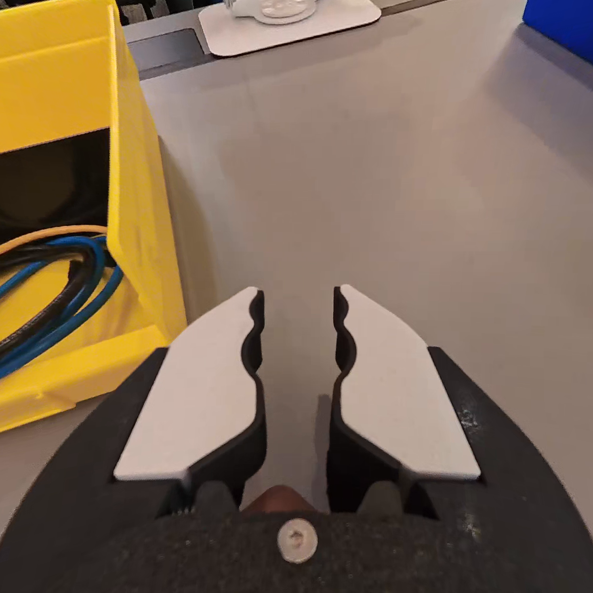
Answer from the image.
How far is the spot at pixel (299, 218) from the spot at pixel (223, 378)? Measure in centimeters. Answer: 20 centimeters
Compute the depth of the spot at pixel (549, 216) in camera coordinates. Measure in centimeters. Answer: 23 centimeters
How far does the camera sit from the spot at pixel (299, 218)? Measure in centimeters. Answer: 26 centimeters
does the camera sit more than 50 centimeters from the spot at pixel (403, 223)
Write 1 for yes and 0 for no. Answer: 0
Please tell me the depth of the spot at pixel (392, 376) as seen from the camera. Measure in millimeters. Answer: 82 millimeters
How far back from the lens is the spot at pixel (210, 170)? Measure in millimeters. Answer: 303 millimeters
